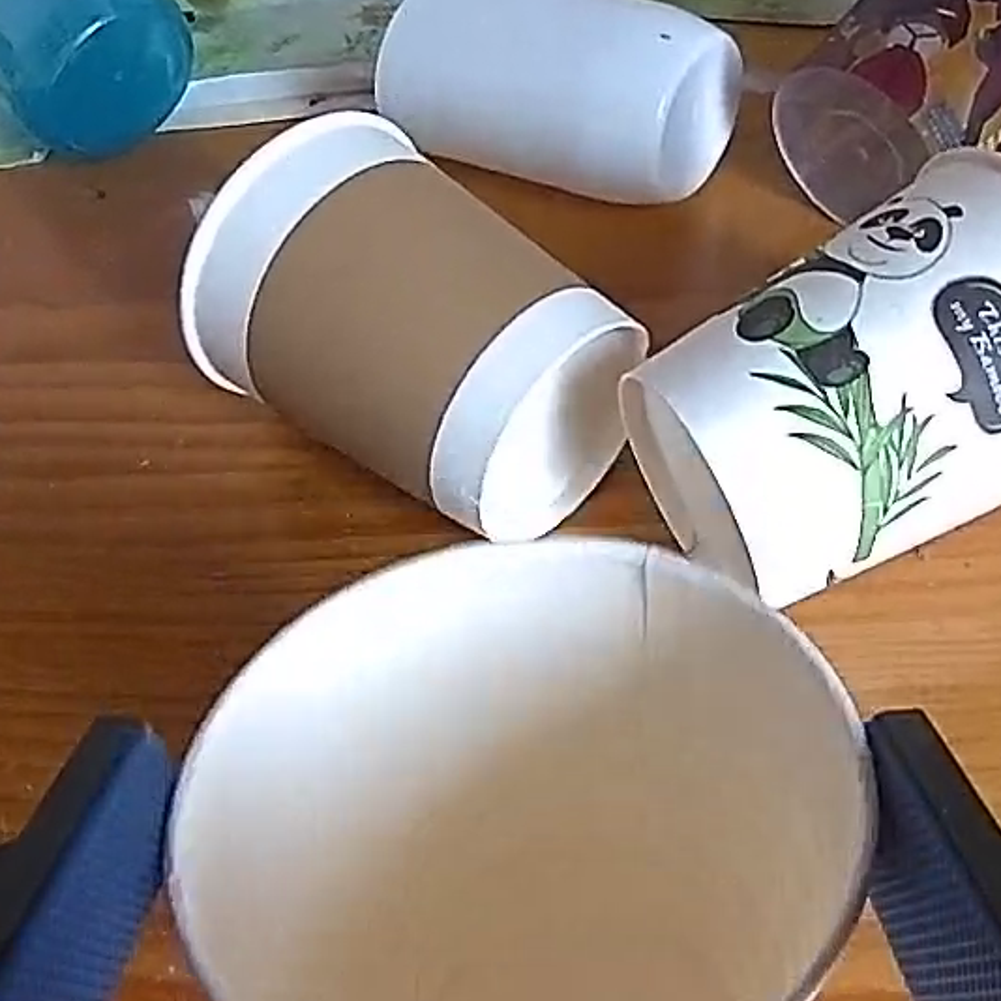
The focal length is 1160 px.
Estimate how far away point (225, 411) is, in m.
0.28
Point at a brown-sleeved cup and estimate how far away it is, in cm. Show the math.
Position in the image: (357, 291)
Opposite edges: (224, 190), (592, 486)
Size in the image = √((592 - 224)² + (486 - 190)²) = 472 px
Actual size ≈ 9.7 cm
Distance from the camera = focal length × actual size / size in the image = 1160 × 9.7 / 472 = 23.8 cm
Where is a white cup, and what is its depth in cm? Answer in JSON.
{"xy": [522, 840], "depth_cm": 13.6}
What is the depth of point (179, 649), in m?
0.23
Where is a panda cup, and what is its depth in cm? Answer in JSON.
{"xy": [949, 358], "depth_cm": 18.8}
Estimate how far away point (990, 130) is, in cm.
26.6
